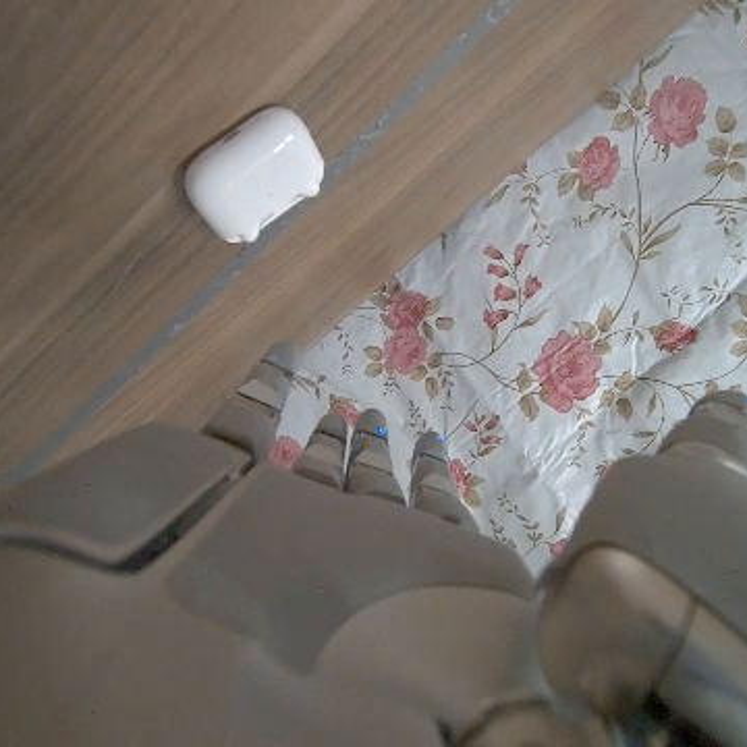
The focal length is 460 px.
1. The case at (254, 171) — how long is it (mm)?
around 60 mm
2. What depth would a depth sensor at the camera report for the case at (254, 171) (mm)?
around 202 mm
